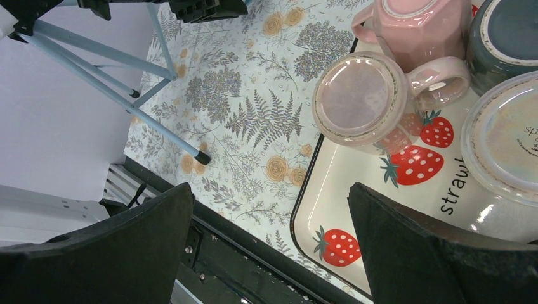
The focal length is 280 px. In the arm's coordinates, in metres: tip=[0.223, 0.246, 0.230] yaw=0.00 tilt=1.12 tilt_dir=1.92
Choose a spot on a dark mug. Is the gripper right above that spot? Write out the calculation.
Dark mug: at (503, 38)
Where the gripper would land: (381, 190)
Error right in the image ≈ 0.117 m
Error up in the image ≈ 0.111 m
Image right, in the arm's axes = (cos(yaw), sin(yaw)) = (cos(0.00), sin(0.00)) = (1.000, 0.000)
Image up, in the arm's axes = (-sin(yaw), cos(yaw)) = (0.000, 1.000)
Move = error right × image right + error up × image up = 0.117 × (1.000, 0.000) + 0.111 × (0.000, 1.000) = (0.117, 0.111) m
New position = tip + move = (0.223, 0.246) + (0.117, 0.111) = (0.340, 0.357) m
Distance to move = √(0.117² + 0.111²) = 0.161 m
Lined up (within 0.02 m)? 0.161 ≥ 0.02, so no
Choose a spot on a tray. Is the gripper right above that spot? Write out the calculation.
Tray: at (449, 196)
Where the gripper would land: (381, 190)
Error right in the image ≈ 0.068 m
Error up in the image ≈ -0.007 m
Image right, in the arm's axes = (cos(yaw), sin(yaw)) = (cos(0.00), sin(0.00)) = (1.000, 0.000)
Image up, in the arm's axes = (-sin(yaw), cos(yaw)) = (0.000, 1.000)
Move = error right × image right + error up × image up = 0.068 × (1.000, 0.000) + (-0.007) × (0.000, 1.000) = (0.068, -0.007) m
New position = tip + move = (0.223, 0.246) + (0.068, -0.007) = (0.291, 0.239) m
Distance to move = √(0.068² + (-0.007)²) = 0.068 m
Lined up (within 0.02 m)? 0.068 ≥ 0.02, so no
